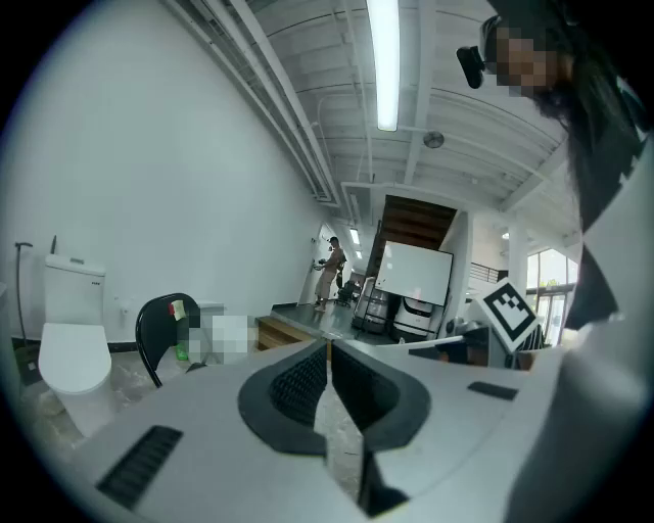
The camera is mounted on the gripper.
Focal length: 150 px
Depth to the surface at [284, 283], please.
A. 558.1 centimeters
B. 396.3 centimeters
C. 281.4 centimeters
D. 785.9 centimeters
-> C
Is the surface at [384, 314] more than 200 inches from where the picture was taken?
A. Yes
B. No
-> B
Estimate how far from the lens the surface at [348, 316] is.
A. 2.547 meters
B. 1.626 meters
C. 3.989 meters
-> C
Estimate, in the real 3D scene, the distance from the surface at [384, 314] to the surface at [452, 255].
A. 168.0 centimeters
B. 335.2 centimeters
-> A
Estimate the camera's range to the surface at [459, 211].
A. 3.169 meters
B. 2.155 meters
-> B
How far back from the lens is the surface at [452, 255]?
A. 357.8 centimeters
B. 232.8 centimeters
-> B
